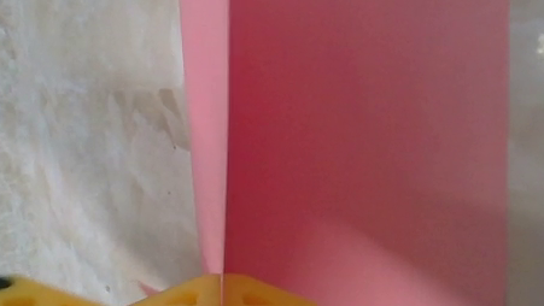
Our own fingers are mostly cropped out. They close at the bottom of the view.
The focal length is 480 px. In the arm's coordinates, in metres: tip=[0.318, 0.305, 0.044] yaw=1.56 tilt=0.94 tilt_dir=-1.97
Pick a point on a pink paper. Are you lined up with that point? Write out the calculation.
Pink paper: pixel (369, 113)
Spot straight below the gripper: (332, 252)
Offset right in the picture ≈ 0.010 m
Offset up in the picture ≈ 0.034 m
Picture right, in the arm's axes = (cos(yaw), sin(yaw)) = (cos(1.56), sin(1.56)) = (0.011, 1.000)
Picture up, in the arm's axes = (-sin(yaw), cos(yaw)) = (-1.000, 0.011)
Move = offset right × picture right + offset up × picture up = 0.010 × (0.011, 1.000) + 0.034 × (-1.000, 0.011) = (-0.034, 0.010) m
New position = tip + move = (0.318, 0.305) + (-0.034, 0.010) = (0.284, 0.315) m
Length of the move = √((-0.034)² + 0.010²) = 0.035 m
Lined up (within 0.02 m)? 0.035 ≥ 0.02, so no
